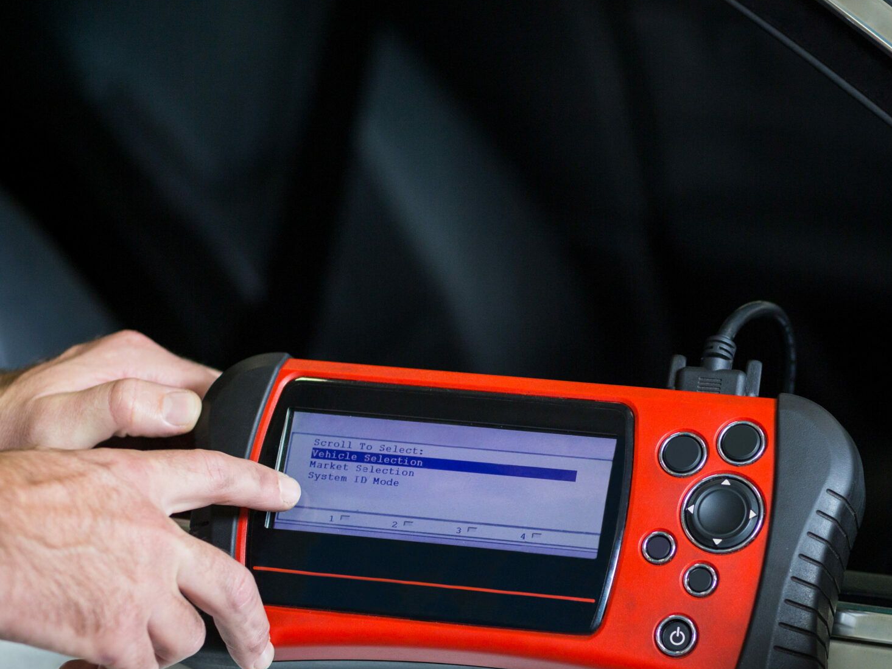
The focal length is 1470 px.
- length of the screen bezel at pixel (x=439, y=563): 6.3 in
